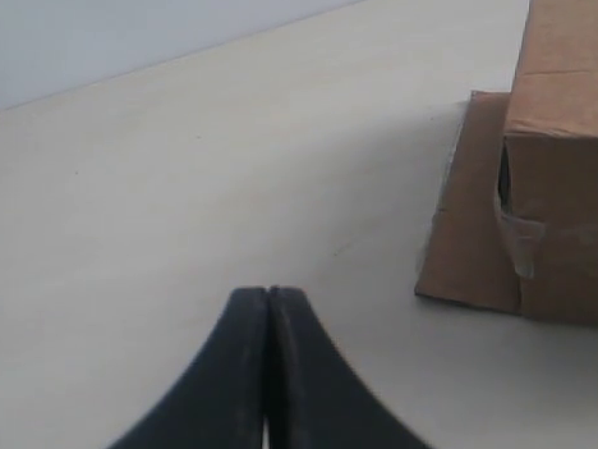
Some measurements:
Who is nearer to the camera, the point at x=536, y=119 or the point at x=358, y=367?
The point at x=536, y=119.

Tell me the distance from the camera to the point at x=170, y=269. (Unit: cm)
41.7 cm.

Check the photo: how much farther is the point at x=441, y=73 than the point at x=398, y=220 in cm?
10.7 cm.

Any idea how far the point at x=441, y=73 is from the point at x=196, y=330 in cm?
28.0 cm.

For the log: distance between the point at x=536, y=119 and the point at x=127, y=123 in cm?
42.5 cm.

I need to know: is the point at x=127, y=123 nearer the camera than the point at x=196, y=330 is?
No.

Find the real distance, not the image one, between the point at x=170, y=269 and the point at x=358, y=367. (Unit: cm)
15.3 cm.

